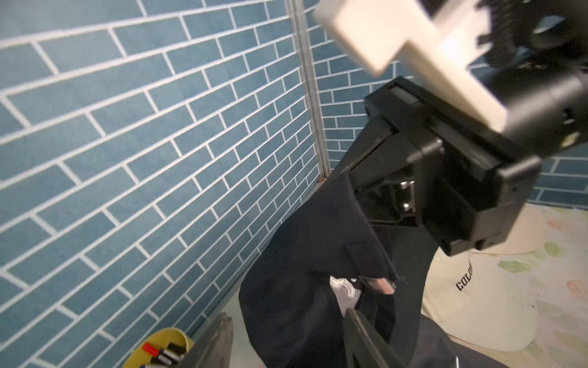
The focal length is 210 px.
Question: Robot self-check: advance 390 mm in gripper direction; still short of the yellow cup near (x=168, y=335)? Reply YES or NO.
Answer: NO

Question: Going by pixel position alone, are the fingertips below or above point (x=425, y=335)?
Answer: above

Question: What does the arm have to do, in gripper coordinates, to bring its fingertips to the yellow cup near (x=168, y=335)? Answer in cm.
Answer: left 20.6 cm, then down 27.2 cm, then forward 15.6 cm

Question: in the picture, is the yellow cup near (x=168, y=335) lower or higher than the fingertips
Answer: lower

